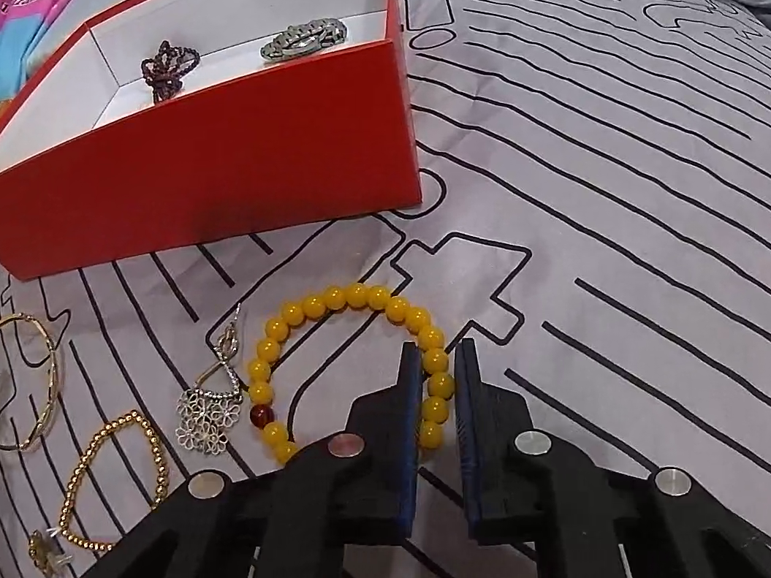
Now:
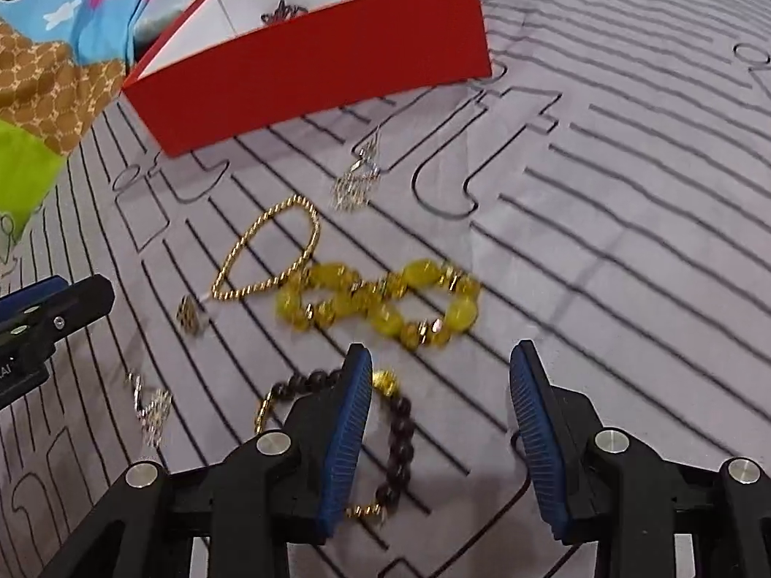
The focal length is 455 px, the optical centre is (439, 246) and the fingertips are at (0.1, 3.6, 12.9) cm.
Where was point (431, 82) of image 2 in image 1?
[327, 216]
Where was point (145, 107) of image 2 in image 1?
out of view
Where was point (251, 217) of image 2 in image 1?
[91, 426]
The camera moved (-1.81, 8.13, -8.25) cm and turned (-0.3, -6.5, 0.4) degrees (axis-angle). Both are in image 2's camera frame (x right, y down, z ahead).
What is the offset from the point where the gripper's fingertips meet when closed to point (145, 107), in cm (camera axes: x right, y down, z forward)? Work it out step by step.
Same point in image 1: out of view, so can't triangulate
Depth by eye ≈ 23.6 cm
Right of the camera ≈ -18.8 cm
Down from the camera ≈ -8.9 cm
From the fingertips = (right, down, depth) - fingertips = (-18.8, -8.9, 23.6) - (0.1, 3.6, 12.9) = (-18.9, -12.5, 10.7) cm
Would the fingertips close on that exact spot? no
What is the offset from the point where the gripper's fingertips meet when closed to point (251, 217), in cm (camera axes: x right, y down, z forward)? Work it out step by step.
Same point in image 1: (91, 426)
Lens distortion: too large to triangulate
Depth by eye ≈ 21.8 cm
Right of the camera ≈ -9.6 cm
Down from the camera ≈ -1.5 cm
From the fingertips = (right, down, depth) - fingertips = (-9.6, -1.5, 21.8) - (0.1, 3.6, 12.9) = (-9.7, -5.1, 8.9) cm
Would the fingertips close on that exact spot? no
